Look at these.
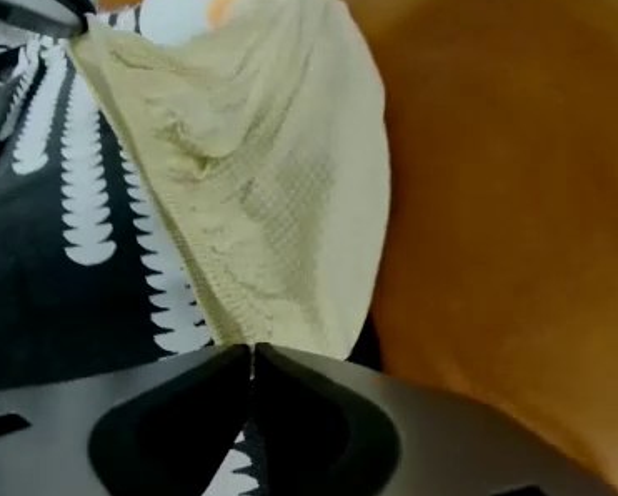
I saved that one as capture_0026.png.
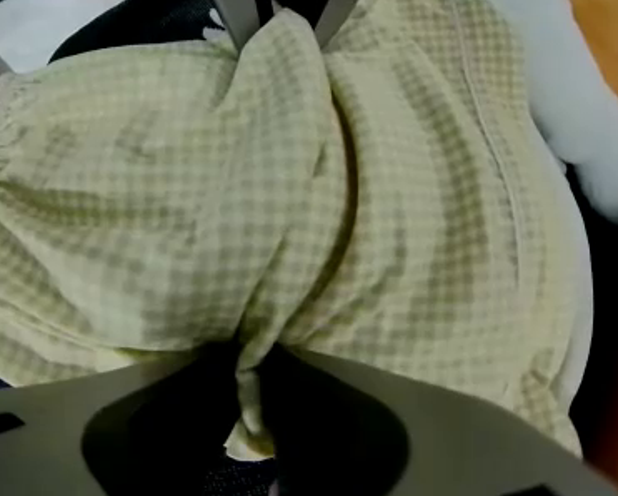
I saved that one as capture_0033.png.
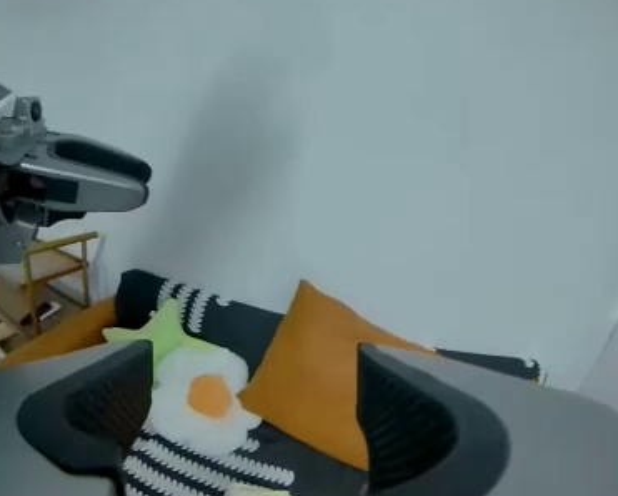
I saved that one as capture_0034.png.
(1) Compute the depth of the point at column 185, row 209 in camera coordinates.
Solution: approx. 82.5 centimetres
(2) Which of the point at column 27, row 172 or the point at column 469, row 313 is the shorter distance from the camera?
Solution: the point at column 27, row 172
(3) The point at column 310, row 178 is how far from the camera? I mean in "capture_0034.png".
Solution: approx. 75.6 centimetres
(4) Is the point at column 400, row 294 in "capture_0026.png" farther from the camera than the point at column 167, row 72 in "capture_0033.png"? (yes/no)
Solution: yes
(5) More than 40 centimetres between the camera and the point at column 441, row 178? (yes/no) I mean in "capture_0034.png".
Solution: yes
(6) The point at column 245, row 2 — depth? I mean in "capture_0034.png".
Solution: approx. 59.4 centimetres
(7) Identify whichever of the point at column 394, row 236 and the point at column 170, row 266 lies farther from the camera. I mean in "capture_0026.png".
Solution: the point at column 170, row 266
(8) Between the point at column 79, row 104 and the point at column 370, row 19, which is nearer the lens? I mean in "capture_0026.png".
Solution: the point at column 370, row 19
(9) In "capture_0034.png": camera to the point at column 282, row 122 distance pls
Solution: approx. 71.5 centimetres
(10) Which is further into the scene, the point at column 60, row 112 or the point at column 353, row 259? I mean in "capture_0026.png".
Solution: the point at column 60, row 112
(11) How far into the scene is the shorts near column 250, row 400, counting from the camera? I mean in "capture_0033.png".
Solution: approx. 10.0 centimetres
